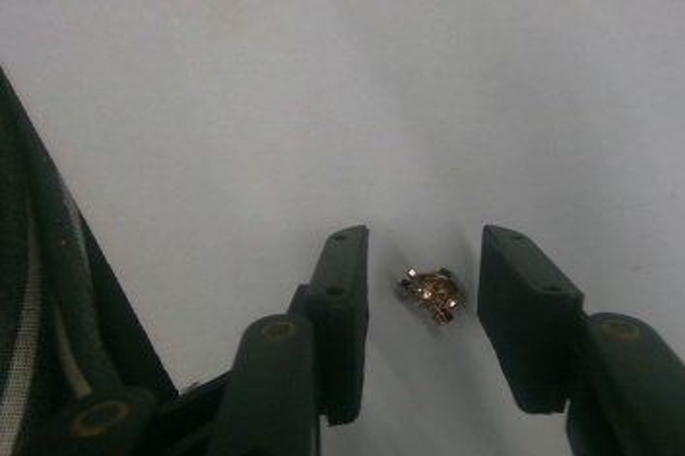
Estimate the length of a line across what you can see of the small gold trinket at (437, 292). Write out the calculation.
Actual size ≈ 1.6 cm
Endpoints: (409, 269), (455, 307)
Apparent size = √((455 - 409)² + (307 - 269)²) = 60 px
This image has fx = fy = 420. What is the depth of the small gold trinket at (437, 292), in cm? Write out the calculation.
Distance from the camera = focal length · actual size / apparent size = 420 · 1.6 / 60 = 11.2 cm
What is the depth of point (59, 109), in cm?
11.6
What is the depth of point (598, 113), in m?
0.12
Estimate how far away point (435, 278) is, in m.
0.11
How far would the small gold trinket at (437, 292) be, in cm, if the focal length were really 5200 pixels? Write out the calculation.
Distance from the camera = focal length · actual size / apparent size = 5200 · 1.6 / 60 = 138.7 cm
